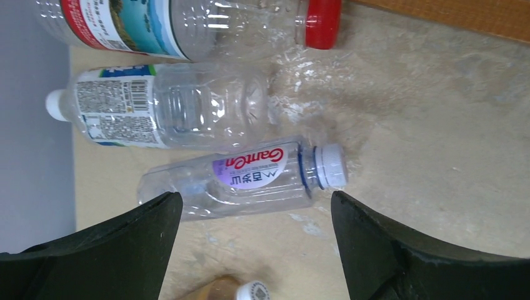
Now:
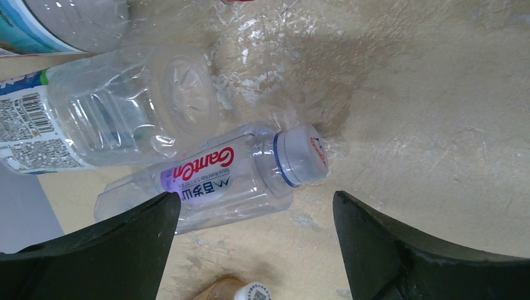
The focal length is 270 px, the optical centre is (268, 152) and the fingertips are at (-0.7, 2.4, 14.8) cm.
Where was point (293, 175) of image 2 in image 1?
[324, 179]
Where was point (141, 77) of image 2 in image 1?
[235, 83]
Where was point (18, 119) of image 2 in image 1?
[120, 97]
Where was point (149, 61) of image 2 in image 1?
[242, 74]
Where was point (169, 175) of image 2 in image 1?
[221, 164]
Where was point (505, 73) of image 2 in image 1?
[482, 132]
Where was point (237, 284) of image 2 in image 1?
[236, 284]
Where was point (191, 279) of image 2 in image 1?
[190, 276]
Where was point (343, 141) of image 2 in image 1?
[359, 164]
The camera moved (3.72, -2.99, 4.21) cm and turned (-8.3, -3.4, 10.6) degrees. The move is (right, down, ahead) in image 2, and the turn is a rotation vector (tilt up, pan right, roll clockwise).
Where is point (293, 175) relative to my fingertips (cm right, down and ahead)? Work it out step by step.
Same point in image 1: (324, 179)
Lens distortion: small
With the camera's turn undone = (324, 179) rotated by (8.3, 3.4, -10.6) degrees = (341, 128)
Parallax in x = 341 - 293 = 48 px
Pixels from centre = 341 - 268 = 73 px
Depth = (focal length * move right - pixels from centre * move ahead) / parallax = (270 * 3.72 - 73 * 4.21) / 48 = (1004.4 - 307.33) / 48 = 697.07 / 48 = 14.5 cm
Right of the camera = (x - centre x) * depth / focal length = (293 - 268) * 14.5 / 270 = 1.3 cm
Down from the camera = (y - centre y) * depth / focal length = (175 - 152) * 14.5 / 270 = 1.2 cm
From the fingertips = (right, down, depth) - fingertips = (1.3, 1.2, 14.5) - (-0.7, 2.4, 14.8) = (2.0, -1.2, -0.3) cm
If I closed now, would that point be between the fingertips? maybe
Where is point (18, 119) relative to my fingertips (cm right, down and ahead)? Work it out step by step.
Same point in image 1: (120, 97)
Lens distortion: small
With the camera's turn undone = (120, 97) rotated by (8.3, 3.4, -10.6) degrees = (125, 85)
Parallax in x = 125 - 18 = 107 px
Pixels from centre = 125 - 268 = -143 px
Depth = (focal length * move right - pixels from centre * move ahead) / parallax = (270 * 3.72 - (-143) * 4.21) / 107 = (1004.4 - (-602.03)) / 107 = 1606.43 / 107 = 15.0 cm
Right of the camera: about -14.1 cm
Down from the camera: about -1.9 cm
From the fingertips = (right, down, depth) - fingertips = (-14.1, -1.9, 15.0) - (-0.7, 2.4, 14.8) = (-13.4, -4.3, 0.2) cm
If I closed now, would that point be between the fingertips? no
